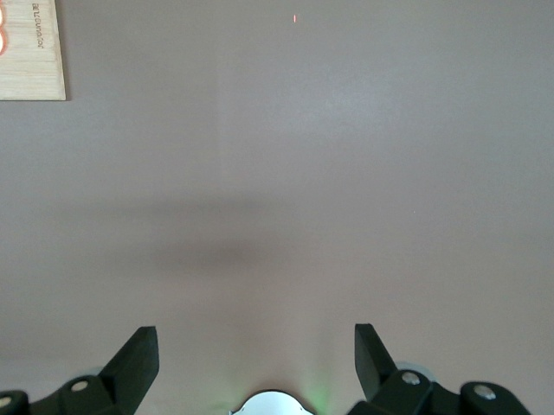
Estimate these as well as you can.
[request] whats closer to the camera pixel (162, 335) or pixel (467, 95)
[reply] Pixel (467, 95)
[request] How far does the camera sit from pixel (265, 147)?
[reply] ~24.5 inches
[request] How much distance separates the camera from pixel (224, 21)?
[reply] ~22.8 inches
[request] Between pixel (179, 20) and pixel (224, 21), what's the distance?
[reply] ~3.1 inches
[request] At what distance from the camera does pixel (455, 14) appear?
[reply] ~22.6 inches
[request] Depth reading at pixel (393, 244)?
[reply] ~25.8 inches
